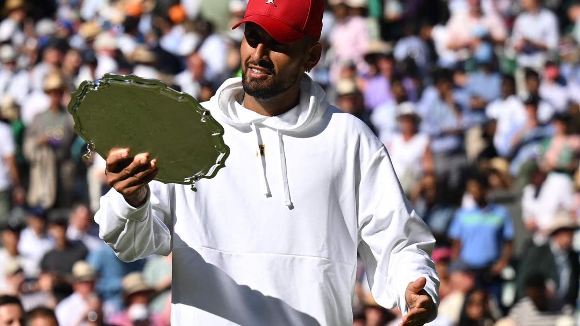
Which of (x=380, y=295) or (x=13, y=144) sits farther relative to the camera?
(x=13, y=144)

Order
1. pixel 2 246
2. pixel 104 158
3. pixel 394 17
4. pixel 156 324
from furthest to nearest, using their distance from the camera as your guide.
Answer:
1. pixel 394 17
2. pixel 2 246
3. pixel 156 324
4. pixel 104 158

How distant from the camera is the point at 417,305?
173 inches

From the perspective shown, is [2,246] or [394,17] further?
[394,17]

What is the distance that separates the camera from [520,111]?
598 inches

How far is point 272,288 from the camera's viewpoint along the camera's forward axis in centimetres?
459

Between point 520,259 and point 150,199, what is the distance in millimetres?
8629

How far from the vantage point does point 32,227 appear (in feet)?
45.8

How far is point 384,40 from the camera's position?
18.2m

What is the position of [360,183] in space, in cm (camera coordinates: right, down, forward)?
(24, 7, 476)

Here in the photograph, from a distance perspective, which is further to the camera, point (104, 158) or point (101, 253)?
point (101, 253)

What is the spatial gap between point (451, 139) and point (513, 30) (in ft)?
11.0

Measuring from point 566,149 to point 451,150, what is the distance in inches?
53.2

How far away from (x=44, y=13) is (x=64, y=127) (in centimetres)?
657

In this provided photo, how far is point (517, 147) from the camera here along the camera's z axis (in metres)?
14.9

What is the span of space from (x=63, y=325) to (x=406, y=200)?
7426 millimetres

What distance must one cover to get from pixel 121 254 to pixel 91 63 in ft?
39.5

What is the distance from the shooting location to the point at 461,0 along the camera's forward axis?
59.5ft

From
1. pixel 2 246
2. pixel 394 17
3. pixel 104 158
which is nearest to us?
pixel 104 158

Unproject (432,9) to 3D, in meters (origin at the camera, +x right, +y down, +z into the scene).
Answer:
(1.92, -2.07, 18.58)

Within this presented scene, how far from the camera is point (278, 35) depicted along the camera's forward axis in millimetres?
4621

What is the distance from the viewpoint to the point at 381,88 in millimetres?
15941

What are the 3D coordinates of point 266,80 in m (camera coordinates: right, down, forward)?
(-0.08, -0.28, 4.70)
